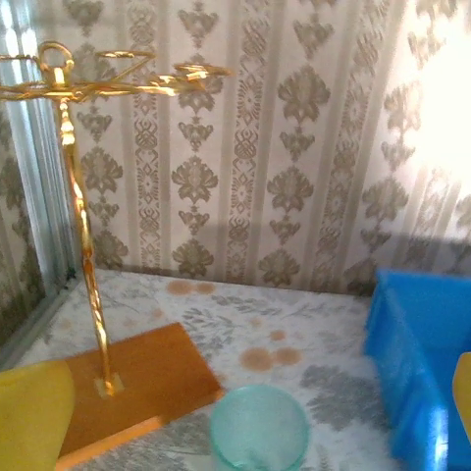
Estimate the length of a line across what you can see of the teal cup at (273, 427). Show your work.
True size: about 7.5 cm
Edges: (210, 427), (308, 427)
Apparent size = 308 - 210 = 98 px
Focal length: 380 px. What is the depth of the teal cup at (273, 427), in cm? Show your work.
Depth = focal length * true size / apparent size = 380 * 7.5 / 98 = 29.1 cm
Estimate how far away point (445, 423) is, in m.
0.414
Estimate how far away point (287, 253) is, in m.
0.616
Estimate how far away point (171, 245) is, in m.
0.620
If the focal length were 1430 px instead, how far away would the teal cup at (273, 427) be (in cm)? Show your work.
Depth = focal length * true size / apparent size = 1430 * 7.5 / 98 = 109.4 cm
